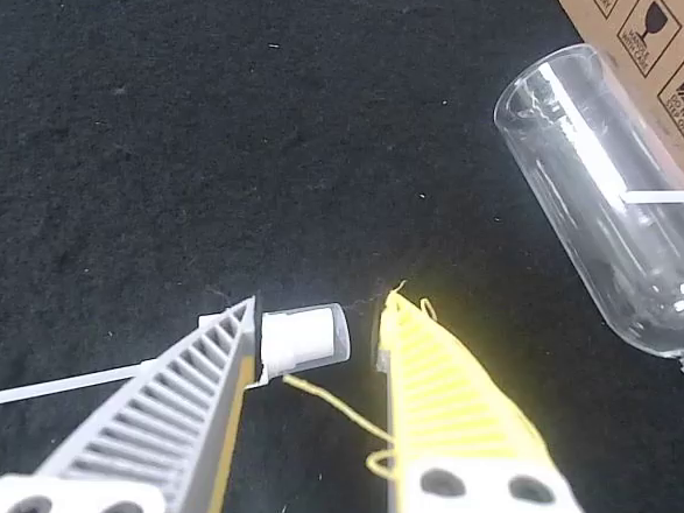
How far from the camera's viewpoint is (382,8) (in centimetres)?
28.2

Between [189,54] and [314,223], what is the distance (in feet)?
0.396

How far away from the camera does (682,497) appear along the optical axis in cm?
16.5

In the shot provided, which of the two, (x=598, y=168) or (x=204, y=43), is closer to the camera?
(x=598, y=168)

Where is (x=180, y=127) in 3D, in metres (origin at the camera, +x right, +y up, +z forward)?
(-0.075, 0.059, 0.240)

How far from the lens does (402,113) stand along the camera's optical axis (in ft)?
0.793

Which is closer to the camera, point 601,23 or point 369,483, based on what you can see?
point 369,483

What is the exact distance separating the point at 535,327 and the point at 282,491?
0.337 feet

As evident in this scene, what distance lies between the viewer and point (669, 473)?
0.169 meters

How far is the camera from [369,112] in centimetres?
24.2

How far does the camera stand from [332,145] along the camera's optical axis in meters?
0.233

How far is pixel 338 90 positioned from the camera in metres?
0.249

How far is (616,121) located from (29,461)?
21.7cm

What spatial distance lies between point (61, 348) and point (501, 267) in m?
0.166

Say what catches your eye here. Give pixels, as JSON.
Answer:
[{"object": "thin white tube", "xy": [663, 196]}]

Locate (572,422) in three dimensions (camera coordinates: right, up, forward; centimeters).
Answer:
(7.4, -5.3, 17.6)

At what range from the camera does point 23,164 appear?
0.231 m
